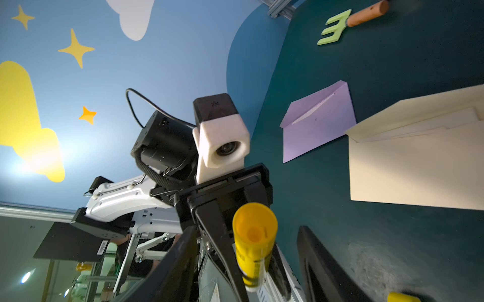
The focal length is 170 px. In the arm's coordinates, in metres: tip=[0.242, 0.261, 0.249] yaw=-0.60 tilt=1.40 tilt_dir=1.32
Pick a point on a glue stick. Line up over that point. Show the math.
Glue stick: at (254, 222)
Spot straight below the gripper: (251, 239)
Error right in the image ≈ 0.002 m
Error up in the image ≈ 0.008 m
Image right, in the arm's axes = (cos(yaw), sin(yaw)) = (cos(-0.60), sin(-0.60)) = (0.825, -0.565)
Image up, in the arm's axes = (-sin(yaw), cos(yaw)) = (0.565, 0.825)
Move = error right × image right + error up × image up = 0.002 × (0.825, -0.565) + 0.008 × (0.565, 0.825) = (0.006, 0.005) m
Target = tip + move = (0.242, 0.261) + (0.006, 0.005) = (0.248, 0.266) m
Length of the move = √(0.006² + 0.005²) = 0.008 m
Lined up before moving (within 0.02 m)? 0.008 < 0.02, so yes
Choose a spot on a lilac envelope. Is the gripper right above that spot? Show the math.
Lilac envelope: at (318, 118)
Spot straight below the gripper: (251, 239)
Error right in the image ≈ -0.069 m (as if seen from straight overhead; perspective puts the point's pixel right of the landing spot)
Error up in the image ≈ 0.286 m
Image right, in the arm's axes = (cos(yaw), sin(yaw)) = (cos(-0.60), sin(-0.60)) = (0.825, -0.565)
Image up, in the arm's axes = (-sin(yaw), cos(yaw)) = (0.565, 0.825)
Move = error right × image right + error up × image up = -0.069 × (0.825, -0.565) + 0.286 × (0.565, 0.825) = (0.105, 0.275) m
Target = tip + move = (0.242, 0.261) + (0.105, 0.275) = (0.347, 0.536) m
Length of the move = √(0.105² + 0.275²) = 0.294 m
Lined up (within 0.02 m)? 0.294 ≥ 0.02, so no
